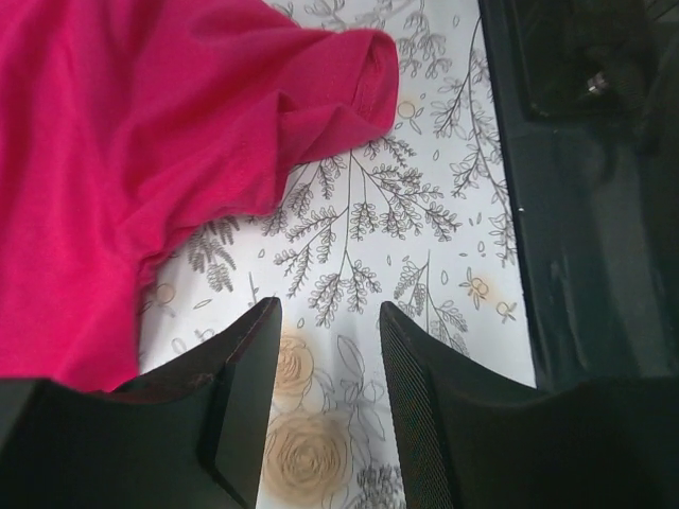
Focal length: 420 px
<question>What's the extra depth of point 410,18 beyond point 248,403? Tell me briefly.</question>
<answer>Just about 12.1 cm.</answer>
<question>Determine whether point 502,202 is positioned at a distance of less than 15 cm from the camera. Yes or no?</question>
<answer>no</answer>
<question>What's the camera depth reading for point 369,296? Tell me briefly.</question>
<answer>Its depth is about 19.5 cm.</answer>
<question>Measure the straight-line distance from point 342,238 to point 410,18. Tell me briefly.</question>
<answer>About 12.4 cm, straight-line.</answer>
